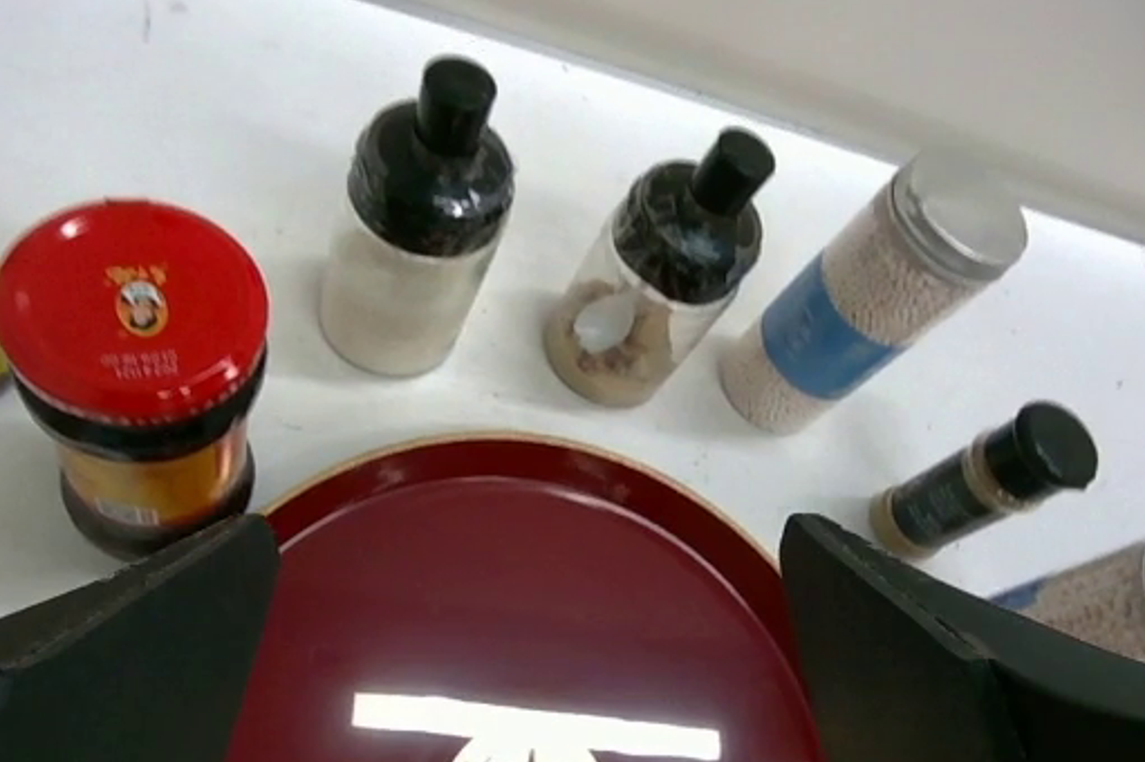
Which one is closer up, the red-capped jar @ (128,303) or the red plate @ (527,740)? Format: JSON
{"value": "red-capped jar"}

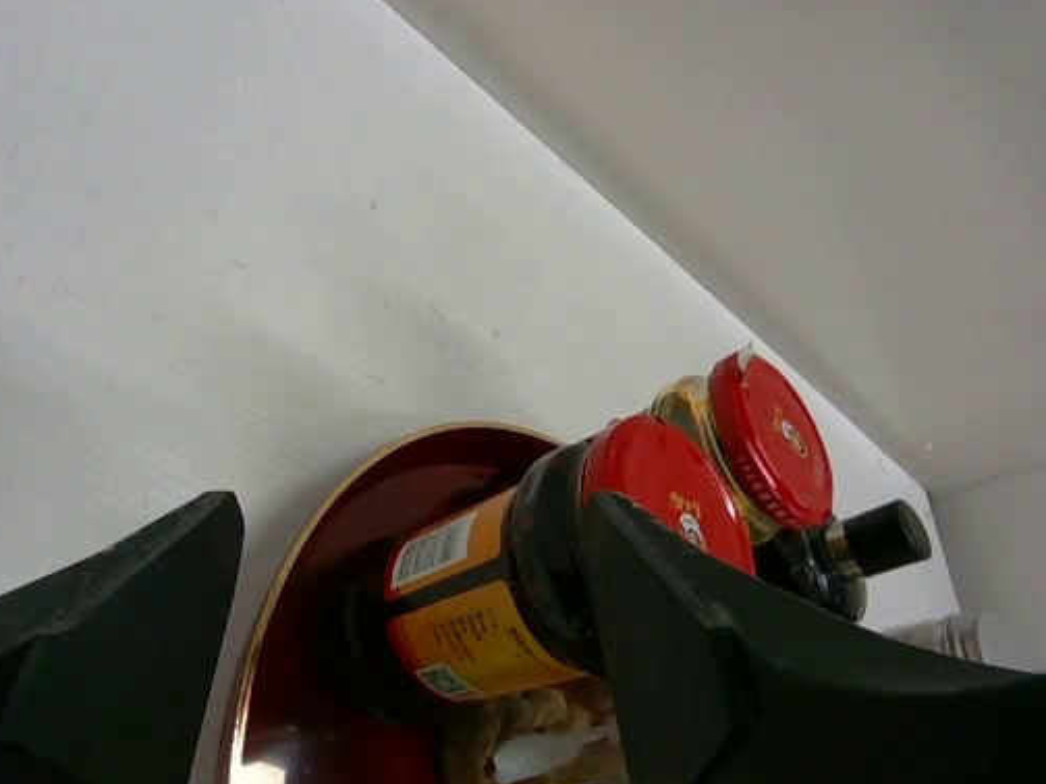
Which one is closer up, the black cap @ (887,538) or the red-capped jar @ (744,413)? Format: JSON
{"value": "red-capped jar"}

